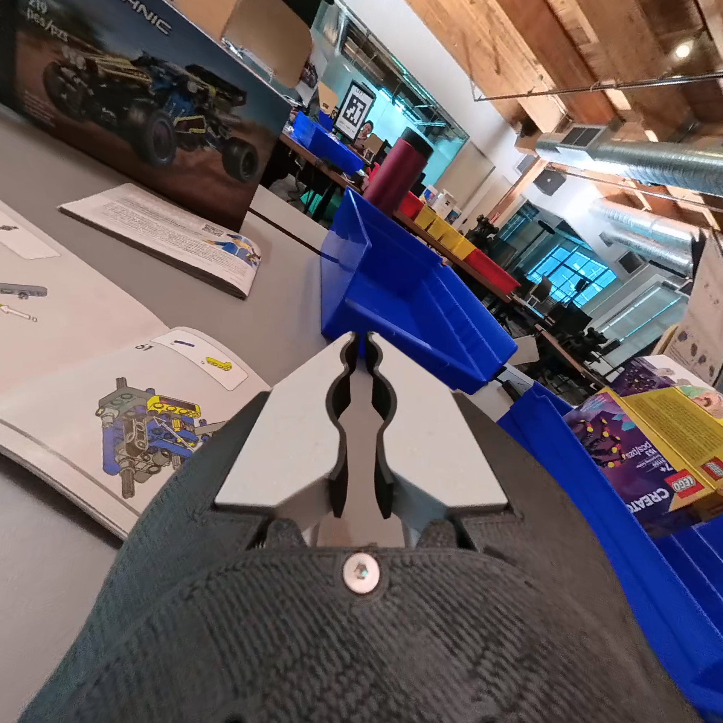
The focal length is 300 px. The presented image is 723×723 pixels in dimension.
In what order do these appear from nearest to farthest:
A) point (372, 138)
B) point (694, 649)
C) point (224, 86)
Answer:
point (694, 649)
point (224, 86)
point (372, 138)

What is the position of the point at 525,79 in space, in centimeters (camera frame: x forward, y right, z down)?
(494.2, 266.6, -459.8)

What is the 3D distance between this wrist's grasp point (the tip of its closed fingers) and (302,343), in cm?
13.9

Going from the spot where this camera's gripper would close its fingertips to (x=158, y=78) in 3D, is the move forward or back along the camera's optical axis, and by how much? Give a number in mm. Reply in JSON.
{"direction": "forward", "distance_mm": 108}

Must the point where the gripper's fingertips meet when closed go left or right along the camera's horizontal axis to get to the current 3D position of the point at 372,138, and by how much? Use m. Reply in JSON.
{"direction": "right", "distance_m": 0.098}

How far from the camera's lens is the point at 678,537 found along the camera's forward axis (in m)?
0.371

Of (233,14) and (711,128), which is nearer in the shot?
(233,14)

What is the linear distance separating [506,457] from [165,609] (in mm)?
72

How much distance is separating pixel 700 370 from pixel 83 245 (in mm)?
1159

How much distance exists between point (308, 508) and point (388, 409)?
1.60 inches

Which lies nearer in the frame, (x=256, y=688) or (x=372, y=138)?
(x=256, y=688)

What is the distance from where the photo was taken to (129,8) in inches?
9.22

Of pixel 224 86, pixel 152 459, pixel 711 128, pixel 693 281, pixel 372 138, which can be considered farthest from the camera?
pixel 711 128

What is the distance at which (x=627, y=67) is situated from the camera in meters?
3.411

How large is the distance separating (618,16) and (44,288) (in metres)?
5.415

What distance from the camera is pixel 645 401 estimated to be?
1.065 ft

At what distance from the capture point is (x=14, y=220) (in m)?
0.186

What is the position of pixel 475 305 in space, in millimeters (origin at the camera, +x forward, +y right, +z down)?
(429, 161, -80)

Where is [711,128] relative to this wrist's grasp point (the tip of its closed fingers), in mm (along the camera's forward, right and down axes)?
(3452, 4155, -2758)

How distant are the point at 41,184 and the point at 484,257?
1999 mm

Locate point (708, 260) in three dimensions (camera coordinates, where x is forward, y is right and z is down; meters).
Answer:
(0.701, 0.801, -0.233)

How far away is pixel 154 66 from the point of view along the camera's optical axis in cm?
25.6

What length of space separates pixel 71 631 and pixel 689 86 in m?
5.901

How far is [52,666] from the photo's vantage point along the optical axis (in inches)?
3.44

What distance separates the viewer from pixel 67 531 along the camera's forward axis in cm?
10.8

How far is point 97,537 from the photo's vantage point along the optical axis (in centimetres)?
11.2

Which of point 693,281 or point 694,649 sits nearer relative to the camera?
point 694,649
